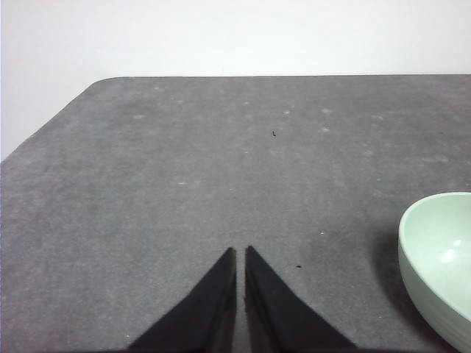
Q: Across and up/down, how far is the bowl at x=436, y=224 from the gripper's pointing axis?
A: right: 15.0 centimeters, down: 5.5 centimeters
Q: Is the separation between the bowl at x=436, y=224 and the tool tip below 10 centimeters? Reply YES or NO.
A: NO
